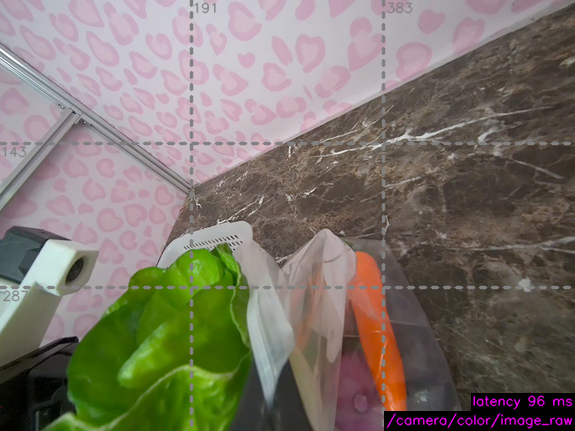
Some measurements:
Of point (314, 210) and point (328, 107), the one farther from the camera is point (328, 107).
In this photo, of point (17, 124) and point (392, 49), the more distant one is point (17, 124).
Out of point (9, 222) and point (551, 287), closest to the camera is point (551, 287).
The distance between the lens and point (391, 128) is four hundred sixteen millimetres.
